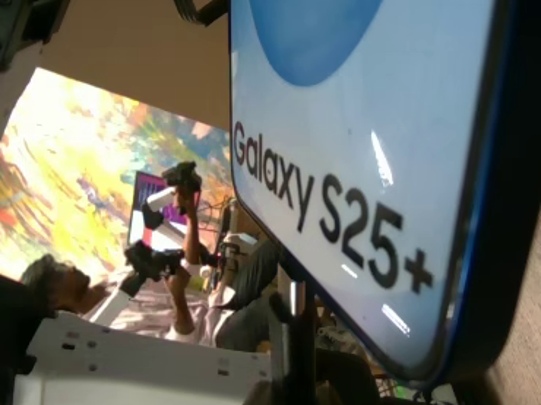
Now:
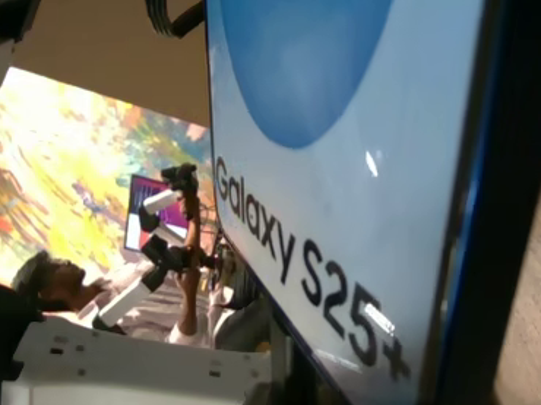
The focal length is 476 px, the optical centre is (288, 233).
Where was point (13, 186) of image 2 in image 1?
[19, 180]
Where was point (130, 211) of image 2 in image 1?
[134, 208]
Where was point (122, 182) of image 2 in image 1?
[126, 178]
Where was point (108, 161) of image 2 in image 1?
[114, 157]
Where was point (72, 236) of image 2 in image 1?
[75, 231]
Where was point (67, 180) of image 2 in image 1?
[72, 175]
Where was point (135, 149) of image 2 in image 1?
[140, 146]
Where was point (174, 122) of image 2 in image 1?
[180, 120]
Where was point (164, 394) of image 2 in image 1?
[174, 392]
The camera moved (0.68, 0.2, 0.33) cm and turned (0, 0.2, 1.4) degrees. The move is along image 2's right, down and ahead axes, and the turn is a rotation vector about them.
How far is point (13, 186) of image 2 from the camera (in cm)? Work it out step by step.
In image 1: (19, 180)
Lens distortion: small
Corrected for the turn = (19, 180) rotated by (0, -0.2, -1.4) degrees = (16, 187)
Parallax in x = 16 - 13 = 3 px, too small to triangulate
Depth by eye ~ 247.5 cm
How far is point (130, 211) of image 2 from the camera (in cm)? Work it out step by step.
In image 1: (134, 208)
Lens distortion: small
Corrected for the turn = (134, 208) rotated by (0, -0.2, -1.4) degrees = (132, 212)
Parallax in x = 132 - 130 = 2 px, too small to triangulate
Depth by eye ~ 261.7 cm
